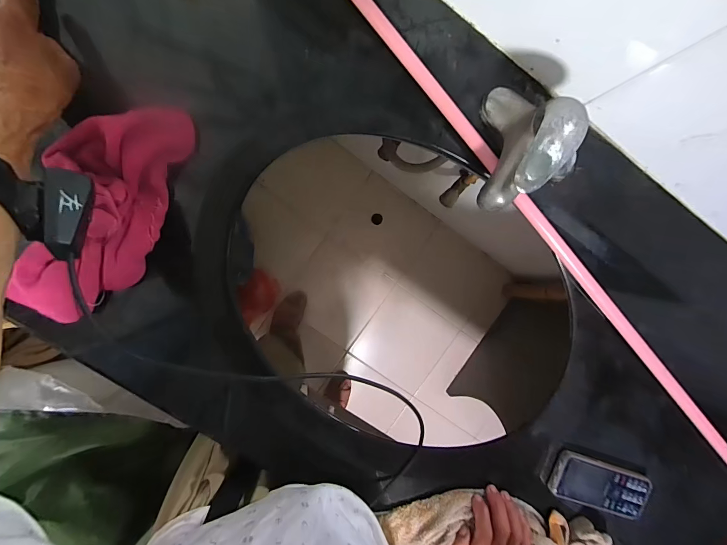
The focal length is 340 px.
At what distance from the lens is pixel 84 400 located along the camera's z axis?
55.0cm

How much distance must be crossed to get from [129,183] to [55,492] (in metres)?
0.433

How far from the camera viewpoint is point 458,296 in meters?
1.221

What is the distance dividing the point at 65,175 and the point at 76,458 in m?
0.488

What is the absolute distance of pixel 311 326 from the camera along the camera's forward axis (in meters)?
1.211

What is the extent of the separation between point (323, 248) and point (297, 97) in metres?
0.814

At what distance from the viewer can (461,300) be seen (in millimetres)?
1225

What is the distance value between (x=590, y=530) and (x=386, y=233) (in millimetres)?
933

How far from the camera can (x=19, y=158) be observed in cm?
27.0

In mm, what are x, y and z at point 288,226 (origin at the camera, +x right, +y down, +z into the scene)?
(-252, -154, 1156)

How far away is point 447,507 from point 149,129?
542 millimetres

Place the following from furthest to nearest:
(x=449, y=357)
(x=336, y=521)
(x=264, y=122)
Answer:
(x=449, y=357), (x=264, y=122), (x=336, y=521)

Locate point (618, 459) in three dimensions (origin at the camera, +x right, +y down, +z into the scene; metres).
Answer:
(0.339, 0.247, 0.457)

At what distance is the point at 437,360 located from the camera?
1255 millimetres

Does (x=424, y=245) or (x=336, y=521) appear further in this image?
(x=424, y=245)

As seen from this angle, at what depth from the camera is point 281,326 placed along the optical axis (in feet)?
3.659

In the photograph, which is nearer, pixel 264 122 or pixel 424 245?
pixel 264 122

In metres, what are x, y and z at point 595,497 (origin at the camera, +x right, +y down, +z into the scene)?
(0.296, 0.287, 0.439)

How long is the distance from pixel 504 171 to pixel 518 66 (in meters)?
0.160

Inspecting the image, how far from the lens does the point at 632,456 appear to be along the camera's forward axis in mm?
456

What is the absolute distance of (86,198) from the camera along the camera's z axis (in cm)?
28.6

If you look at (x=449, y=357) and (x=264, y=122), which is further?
(x=449, y=357)

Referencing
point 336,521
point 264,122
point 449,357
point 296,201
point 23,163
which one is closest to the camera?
point 23,163
